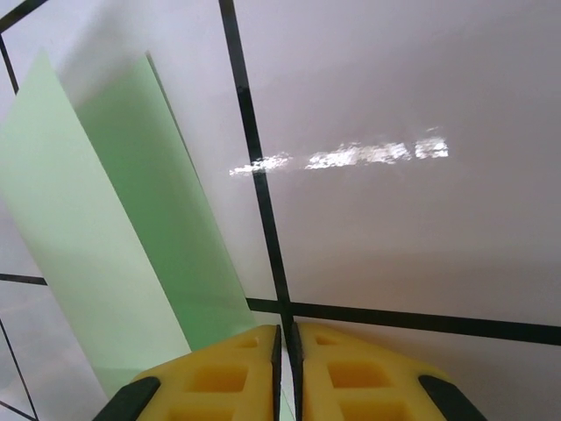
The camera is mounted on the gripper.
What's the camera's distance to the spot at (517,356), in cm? roughly 6.8 cm
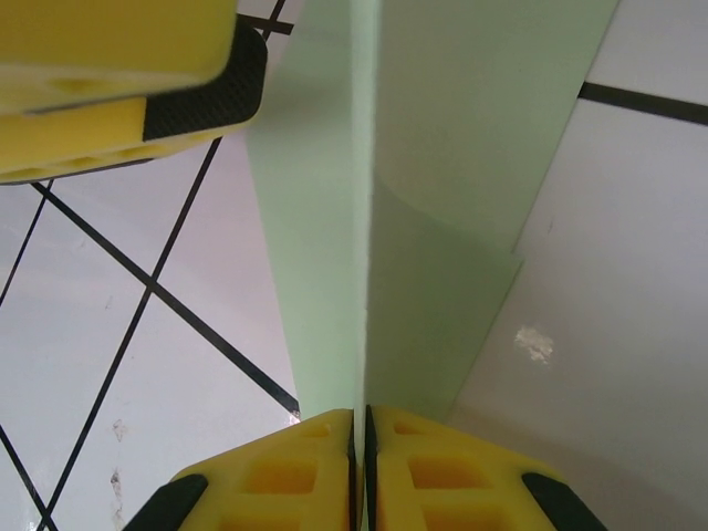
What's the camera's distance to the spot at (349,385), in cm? roughly 11.3 cm
